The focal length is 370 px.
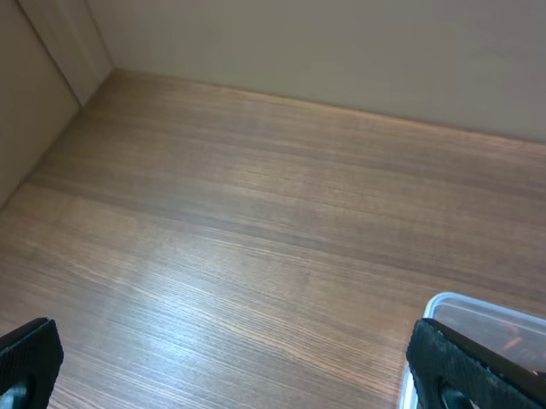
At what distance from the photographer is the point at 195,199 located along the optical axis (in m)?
0.51

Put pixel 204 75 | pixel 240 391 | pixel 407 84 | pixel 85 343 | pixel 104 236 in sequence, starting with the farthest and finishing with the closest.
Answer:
pixel 204 75 → pixel 407 84 → pixel 104 236 → pixel 85 343 → pixel 240 391

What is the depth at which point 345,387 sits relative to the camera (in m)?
0.38

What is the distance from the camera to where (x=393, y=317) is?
41.7cm

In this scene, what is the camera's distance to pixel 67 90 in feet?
1.90

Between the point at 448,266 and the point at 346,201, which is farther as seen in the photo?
the point at 346,201

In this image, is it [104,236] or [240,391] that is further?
[104,236]

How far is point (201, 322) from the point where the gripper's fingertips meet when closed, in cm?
34.9

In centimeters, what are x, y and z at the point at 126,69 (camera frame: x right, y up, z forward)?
(-27.5, 25.3, 66.8)

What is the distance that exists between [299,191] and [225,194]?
102mm

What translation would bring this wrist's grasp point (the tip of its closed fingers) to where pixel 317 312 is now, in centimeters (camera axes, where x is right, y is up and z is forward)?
(5.9, -8.8, 32.7)

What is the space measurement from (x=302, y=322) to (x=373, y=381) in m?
0.09

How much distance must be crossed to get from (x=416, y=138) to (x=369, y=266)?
21.5 centimetres

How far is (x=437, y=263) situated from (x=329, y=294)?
132mm

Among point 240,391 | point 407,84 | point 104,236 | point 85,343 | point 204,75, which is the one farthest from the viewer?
point 204,75

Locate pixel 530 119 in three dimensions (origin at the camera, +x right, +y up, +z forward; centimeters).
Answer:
(33.2, 11.0, 50.9)

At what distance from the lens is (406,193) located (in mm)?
498

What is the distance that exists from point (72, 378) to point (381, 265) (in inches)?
14.88

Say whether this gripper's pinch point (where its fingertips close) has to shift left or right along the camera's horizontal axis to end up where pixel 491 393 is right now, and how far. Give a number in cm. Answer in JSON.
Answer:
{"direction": "right", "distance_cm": 5.0}

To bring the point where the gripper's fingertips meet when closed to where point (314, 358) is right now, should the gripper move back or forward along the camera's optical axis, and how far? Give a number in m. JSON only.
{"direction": "forward", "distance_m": 0.302}

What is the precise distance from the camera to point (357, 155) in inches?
21.13

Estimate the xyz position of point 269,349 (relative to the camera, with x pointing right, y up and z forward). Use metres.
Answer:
(-0.005, -0.158, 0.403)

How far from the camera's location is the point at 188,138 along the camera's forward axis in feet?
1.88

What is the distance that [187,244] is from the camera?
47.4 cm

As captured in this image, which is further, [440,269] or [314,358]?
[440,269]

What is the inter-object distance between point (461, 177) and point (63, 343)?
541 millimetres

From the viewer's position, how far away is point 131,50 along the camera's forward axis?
62.4cm
